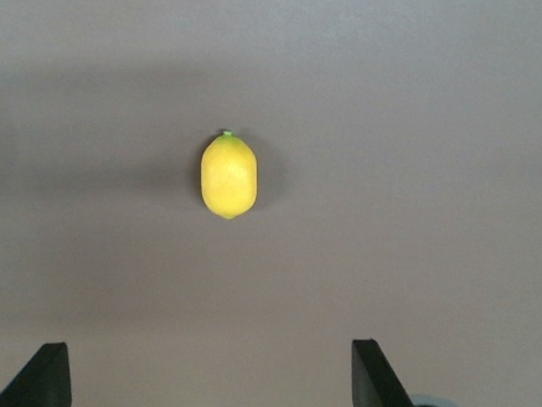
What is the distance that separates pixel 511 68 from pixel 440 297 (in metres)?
0.28

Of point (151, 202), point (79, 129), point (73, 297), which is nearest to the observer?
point (79, 129)

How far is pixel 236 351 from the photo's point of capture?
621mm

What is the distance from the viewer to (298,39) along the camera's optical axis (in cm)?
49.1

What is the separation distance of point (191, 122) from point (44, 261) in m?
0.25

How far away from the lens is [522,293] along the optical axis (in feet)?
2.00

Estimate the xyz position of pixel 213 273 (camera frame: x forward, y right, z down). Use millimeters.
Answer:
(582, -70, 84)

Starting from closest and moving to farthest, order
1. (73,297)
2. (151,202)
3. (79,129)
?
(79,129), (151,202), (73,297)

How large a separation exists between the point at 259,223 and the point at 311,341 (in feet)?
0.57

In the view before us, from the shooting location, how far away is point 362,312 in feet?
2.00

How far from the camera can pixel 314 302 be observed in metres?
0.60

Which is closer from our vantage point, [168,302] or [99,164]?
[99,164]

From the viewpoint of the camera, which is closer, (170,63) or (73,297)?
(170,63)

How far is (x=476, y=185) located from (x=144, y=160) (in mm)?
377

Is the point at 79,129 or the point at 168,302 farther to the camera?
the point at 168,302

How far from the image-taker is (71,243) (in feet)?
1.84

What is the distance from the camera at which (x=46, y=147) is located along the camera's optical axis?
518 mm

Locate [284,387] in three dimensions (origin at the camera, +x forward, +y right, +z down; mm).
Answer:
(644, 17, 240)

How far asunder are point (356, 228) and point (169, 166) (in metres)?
0.23

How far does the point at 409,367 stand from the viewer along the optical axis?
0.64 metres

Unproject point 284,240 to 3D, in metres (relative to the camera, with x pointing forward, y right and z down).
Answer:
(0.571, 0.015, 0.042)

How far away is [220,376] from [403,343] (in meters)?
0.24

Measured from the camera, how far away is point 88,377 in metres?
0.63
